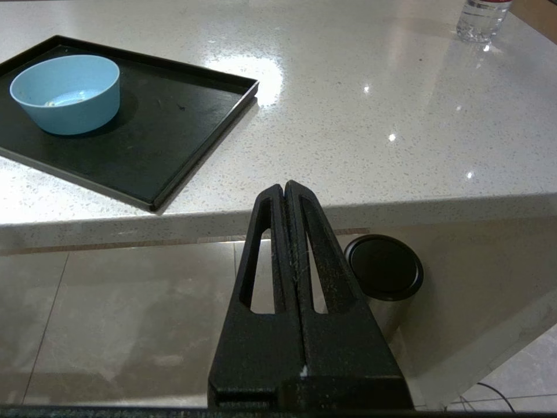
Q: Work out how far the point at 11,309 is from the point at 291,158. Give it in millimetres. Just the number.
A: 1210
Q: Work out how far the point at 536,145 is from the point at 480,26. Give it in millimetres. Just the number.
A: 261
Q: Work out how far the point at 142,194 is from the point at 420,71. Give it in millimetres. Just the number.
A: 440
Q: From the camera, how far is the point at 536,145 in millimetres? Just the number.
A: 455
